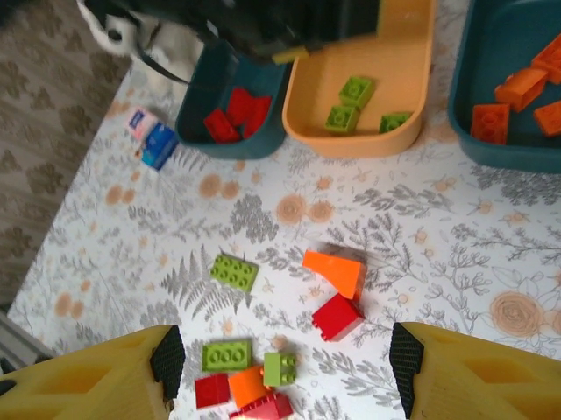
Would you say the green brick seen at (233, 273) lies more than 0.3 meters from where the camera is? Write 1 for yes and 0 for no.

1

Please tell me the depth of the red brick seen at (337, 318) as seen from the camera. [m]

0.340 meters

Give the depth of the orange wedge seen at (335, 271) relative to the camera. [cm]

35.7 centimeters

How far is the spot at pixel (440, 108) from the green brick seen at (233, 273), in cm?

32.2 centimeters

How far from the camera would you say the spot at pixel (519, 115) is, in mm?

357 millimeters

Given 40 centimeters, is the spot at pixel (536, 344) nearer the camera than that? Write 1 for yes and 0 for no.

1

